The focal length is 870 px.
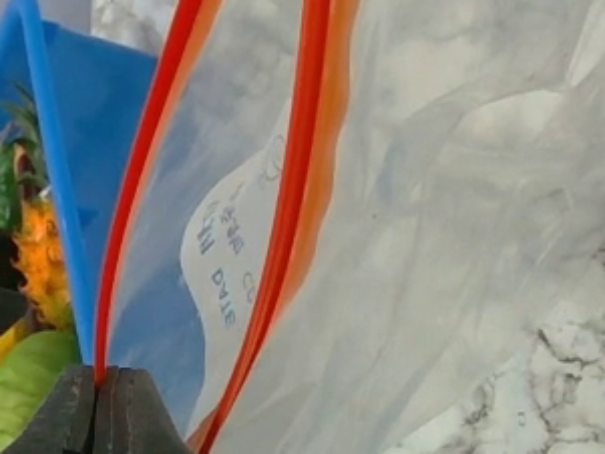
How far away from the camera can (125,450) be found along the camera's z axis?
0.10m

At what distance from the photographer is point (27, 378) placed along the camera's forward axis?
0.50 metres

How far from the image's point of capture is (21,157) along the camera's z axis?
637 mm

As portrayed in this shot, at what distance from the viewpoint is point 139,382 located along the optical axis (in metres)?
0.13

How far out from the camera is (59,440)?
0.10 metres

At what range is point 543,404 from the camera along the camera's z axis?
37.2 centimetres

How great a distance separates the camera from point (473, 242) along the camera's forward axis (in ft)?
1.24
